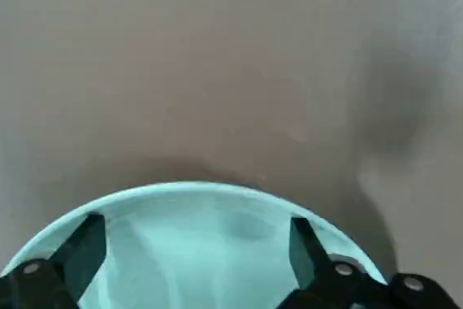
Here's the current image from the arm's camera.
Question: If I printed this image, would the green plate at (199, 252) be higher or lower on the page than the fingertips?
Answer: lower

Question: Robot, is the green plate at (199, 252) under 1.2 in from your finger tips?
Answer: yes

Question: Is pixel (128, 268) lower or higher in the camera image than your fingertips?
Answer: lower

